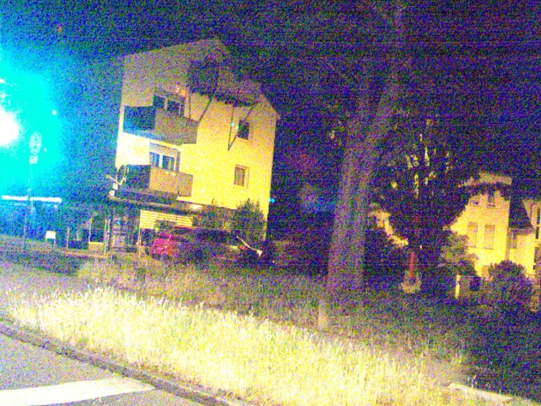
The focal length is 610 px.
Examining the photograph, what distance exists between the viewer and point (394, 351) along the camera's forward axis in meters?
8.42

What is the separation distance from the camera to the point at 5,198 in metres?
37.9

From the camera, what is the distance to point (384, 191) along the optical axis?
21676mm

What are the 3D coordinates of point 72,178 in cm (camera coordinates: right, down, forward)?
(-971, -111, 3358)

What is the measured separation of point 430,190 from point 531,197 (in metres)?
22.1

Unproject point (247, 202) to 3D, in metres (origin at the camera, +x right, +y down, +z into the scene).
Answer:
(-1.10, -0.01, 33.64)

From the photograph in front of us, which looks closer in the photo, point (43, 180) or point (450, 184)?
point (450, 184)

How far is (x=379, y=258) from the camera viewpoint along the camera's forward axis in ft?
67.3

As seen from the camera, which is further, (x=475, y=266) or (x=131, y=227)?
(x=475, y=266)

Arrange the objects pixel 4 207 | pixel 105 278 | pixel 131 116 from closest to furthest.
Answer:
1. pixel 105 278
2. pixel 131 116
3. pixel 4 207

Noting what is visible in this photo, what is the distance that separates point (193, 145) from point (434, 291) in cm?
2010

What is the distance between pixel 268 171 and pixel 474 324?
91.9ft

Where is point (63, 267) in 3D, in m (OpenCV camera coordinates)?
(-4.72, 1.49, 15.43)

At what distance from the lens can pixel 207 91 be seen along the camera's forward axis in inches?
1333

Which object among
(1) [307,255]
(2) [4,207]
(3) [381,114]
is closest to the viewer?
(3) [381,114]

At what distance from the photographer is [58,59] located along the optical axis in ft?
123

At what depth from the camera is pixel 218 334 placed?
8.02 meters

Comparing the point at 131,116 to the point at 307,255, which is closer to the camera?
the point at 307,255

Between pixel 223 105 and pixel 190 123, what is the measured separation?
12.1 feet

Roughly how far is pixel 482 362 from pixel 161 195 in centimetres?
2654

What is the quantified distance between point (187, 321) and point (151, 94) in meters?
26.0

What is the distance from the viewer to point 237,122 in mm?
37118

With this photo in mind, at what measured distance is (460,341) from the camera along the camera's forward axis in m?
9.42
